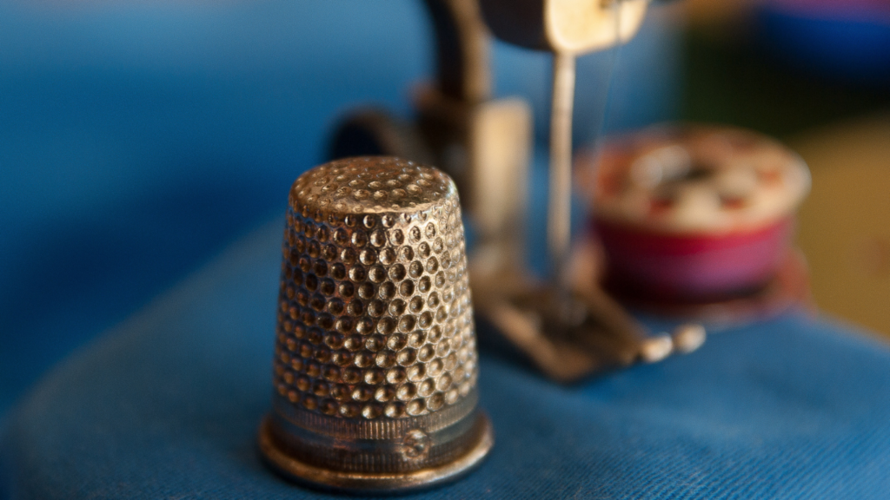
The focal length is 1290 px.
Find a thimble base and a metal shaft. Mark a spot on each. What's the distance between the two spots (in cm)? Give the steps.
Thimble base: pixel (375, 478), depth ≈ 9.7 cm
Metal shaft: pixel (561, 164), depth ≈ 11.6 cm
Difference in the image plane ≈ 3.0 cm
Depth difference = 11.6 − 9.7 = 1.9 cm
Distance = √(difference in the image plane² + depth difference²) = √(3.0² + 1.9²) = 3.6 cm
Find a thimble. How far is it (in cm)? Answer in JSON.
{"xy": [374, 332], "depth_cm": 9.5}
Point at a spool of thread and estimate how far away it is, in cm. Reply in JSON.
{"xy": [693, 211], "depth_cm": 12.9}
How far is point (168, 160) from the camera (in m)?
0.161
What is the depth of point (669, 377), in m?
0.119
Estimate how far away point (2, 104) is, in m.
0.142
